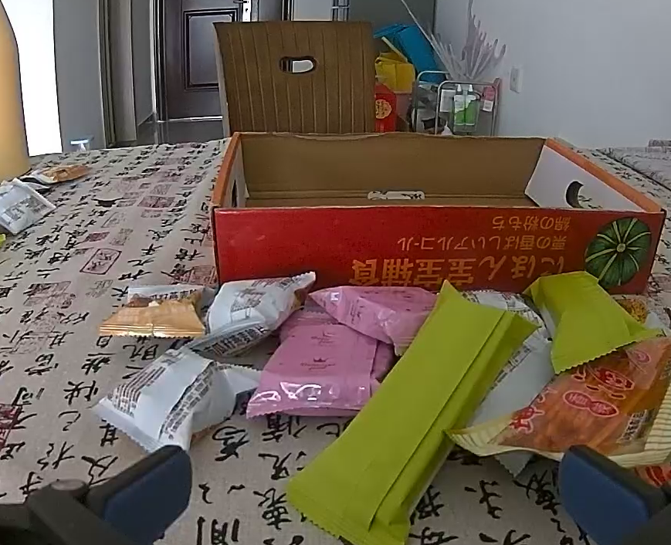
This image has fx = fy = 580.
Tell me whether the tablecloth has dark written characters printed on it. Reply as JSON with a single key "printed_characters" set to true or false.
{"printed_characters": true}

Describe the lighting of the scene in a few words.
Bright indoor daylight

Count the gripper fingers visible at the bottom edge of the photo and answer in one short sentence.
There are two gripper fingers.

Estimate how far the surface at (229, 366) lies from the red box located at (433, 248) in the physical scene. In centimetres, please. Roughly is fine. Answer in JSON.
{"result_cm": 16}

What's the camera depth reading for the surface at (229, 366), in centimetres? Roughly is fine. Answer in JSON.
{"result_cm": 28}

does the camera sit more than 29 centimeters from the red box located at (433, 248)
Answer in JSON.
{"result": true}

